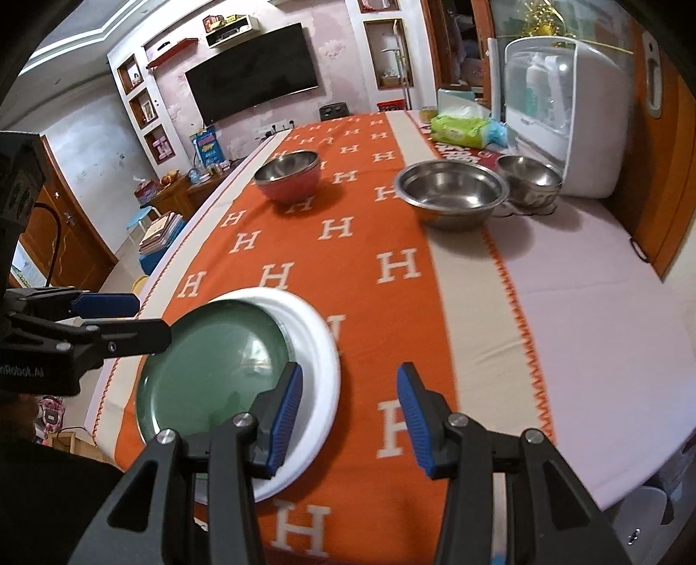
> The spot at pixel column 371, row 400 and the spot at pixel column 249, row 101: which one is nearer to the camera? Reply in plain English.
Looks like the spot at pixel column 371, row 400.
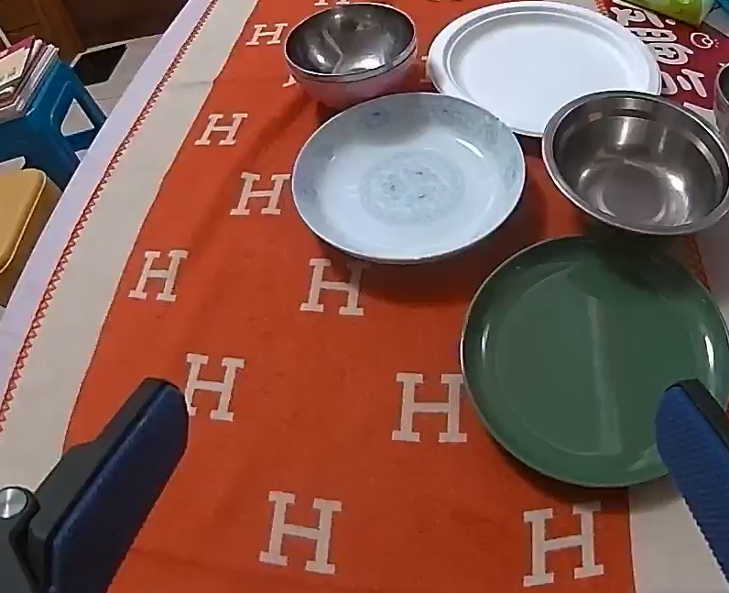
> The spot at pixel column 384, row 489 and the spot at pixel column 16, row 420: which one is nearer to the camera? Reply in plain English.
Looks like the spot at pixel column 384, row 489.
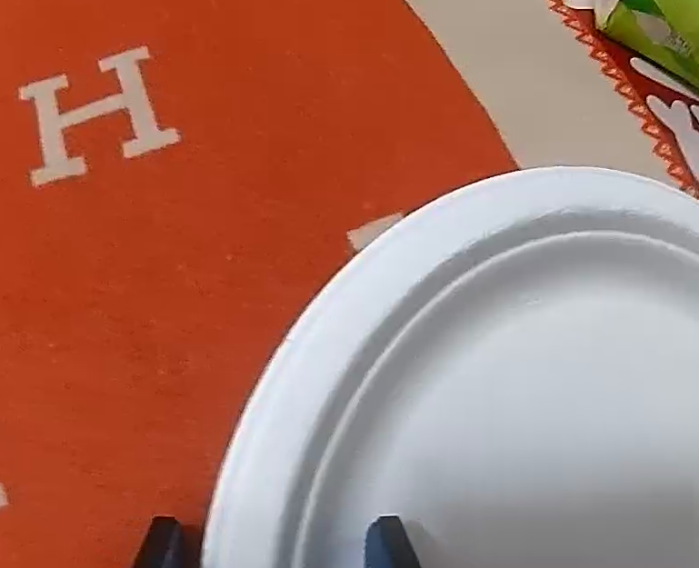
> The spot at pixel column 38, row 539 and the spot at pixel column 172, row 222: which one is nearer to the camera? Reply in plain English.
Looks like the spot at pixel column 38, row 539.
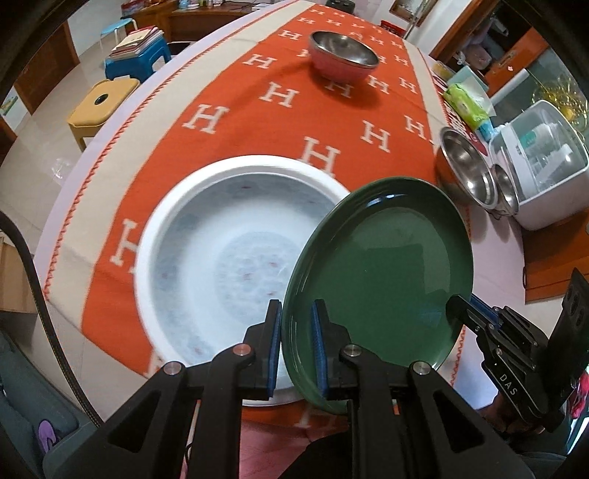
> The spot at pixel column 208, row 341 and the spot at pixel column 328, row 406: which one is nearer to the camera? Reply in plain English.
Looks like the spot at pixel column 328, row 406.
